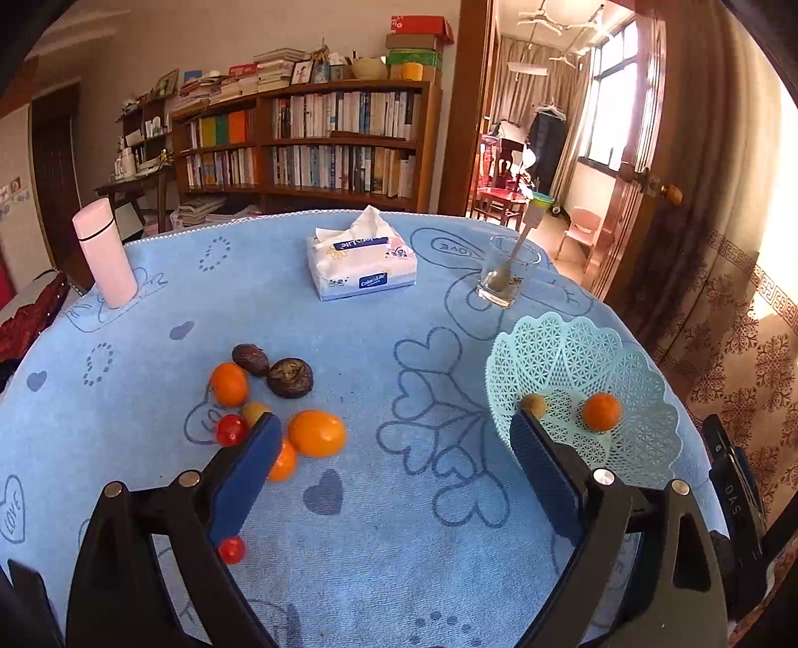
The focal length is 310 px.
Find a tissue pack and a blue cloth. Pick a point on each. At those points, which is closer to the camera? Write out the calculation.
Tissue pack: pixel (361, 259), depth ≈ 35.7 cm
Blue cloth: pixel (417, 536), depth ≈ 18.1 cm
Comparison: 18.1 < 35.7
Closer to the camera: blue cloth
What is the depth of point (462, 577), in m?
0.156
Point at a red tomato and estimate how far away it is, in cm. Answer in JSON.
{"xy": [231, 428], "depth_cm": 20.6}
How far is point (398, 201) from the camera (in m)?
1.221
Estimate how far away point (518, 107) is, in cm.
360.2
